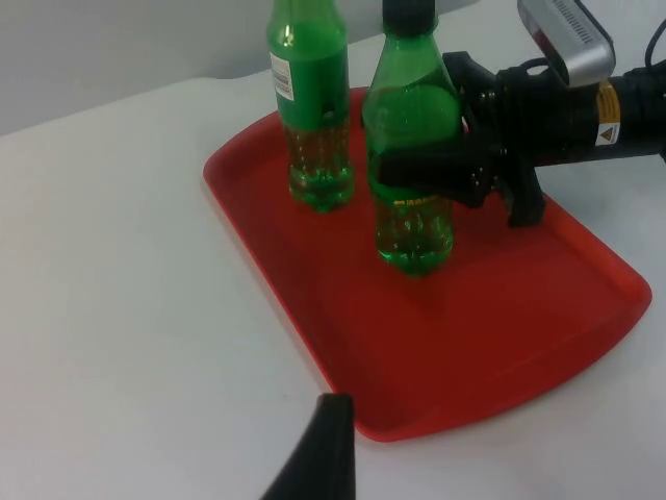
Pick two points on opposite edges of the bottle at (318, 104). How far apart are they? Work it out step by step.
Real size ~ 5.7 cm
Opposite edges: (278, 107), (349, 103)
Size in pixels = sqrt((349 - 278)**2 + (107 - 103)**2) = 71 px
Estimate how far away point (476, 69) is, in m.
0.445
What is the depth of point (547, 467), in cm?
41.9
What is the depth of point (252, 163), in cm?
63.8
